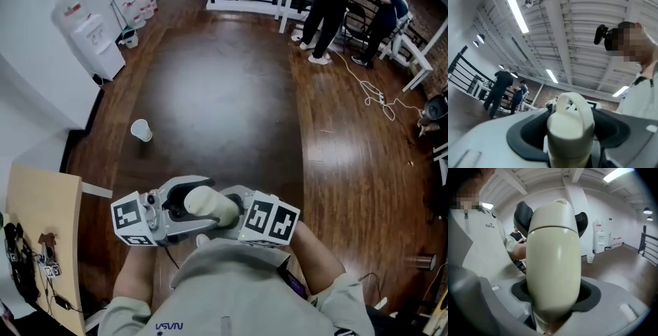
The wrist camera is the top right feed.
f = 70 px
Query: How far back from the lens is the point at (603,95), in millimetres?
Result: Estimated at 3414 millimetres.
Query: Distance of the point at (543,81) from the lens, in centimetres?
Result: About 504.3 centimetres.
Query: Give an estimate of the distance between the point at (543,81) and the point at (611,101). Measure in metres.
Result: About 4.608 metres, straight-line.
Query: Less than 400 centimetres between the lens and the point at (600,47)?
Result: Yes
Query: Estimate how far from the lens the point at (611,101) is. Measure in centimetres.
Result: I'd say 320.1 centimetres.
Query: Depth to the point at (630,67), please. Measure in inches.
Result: Looks like 56.5 inches.
